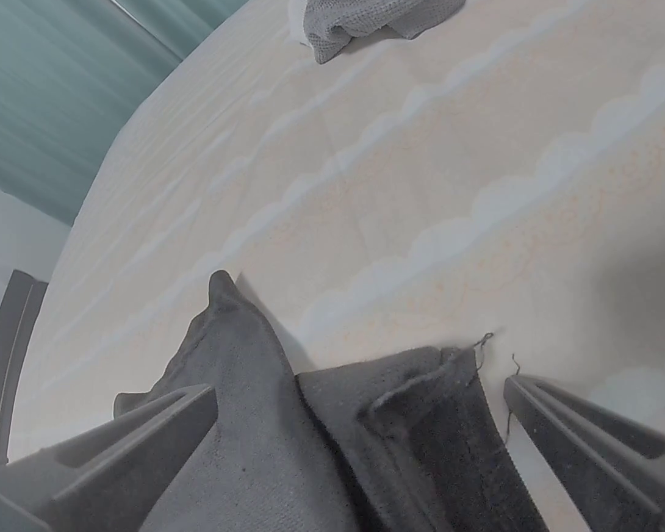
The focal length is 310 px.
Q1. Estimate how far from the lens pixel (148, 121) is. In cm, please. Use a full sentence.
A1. The distance between the camera and pixel (148, 121) comes out to 67.9 cm.

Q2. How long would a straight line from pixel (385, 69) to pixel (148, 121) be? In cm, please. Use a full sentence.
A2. A straight line from pixel (385, 69) to pixel (148, 121) would be 74.3 cm long.

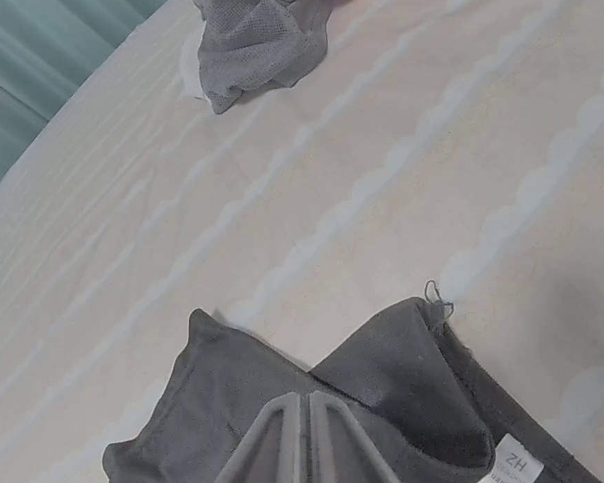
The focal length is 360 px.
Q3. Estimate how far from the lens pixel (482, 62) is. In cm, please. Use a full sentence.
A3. The distance between the camera and pixel (482, 62) comes out to 20.7 cm.

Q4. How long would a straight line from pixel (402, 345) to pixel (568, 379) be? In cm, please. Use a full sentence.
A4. A straight line from pixel (402, 345) to pixel (568, 379) would be 7.1 cm long.

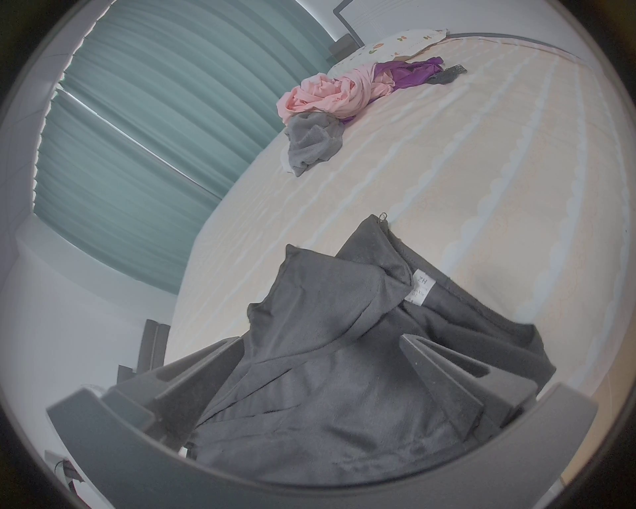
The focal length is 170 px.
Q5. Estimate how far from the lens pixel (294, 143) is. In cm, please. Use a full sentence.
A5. The distance between the camera and pixel (294, 143) comes out to 35.0 cm.

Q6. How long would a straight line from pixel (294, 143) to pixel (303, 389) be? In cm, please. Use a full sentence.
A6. A straight line from pixel (294, 143) to pixel (303, 389) would be 44.1 cm long.

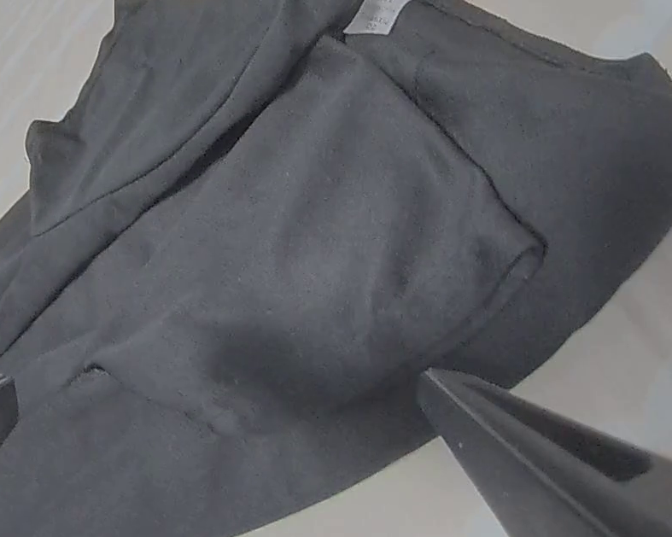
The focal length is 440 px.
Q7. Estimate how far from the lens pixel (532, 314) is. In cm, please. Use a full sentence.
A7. The distance between the camera and pixel (532, 314) comes out to 12.7 cm.

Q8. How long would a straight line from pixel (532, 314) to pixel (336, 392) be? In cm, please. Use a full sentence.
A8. A straight line from pixel (532, 314) to pixel (336, 392) would be 6.1 cm long.

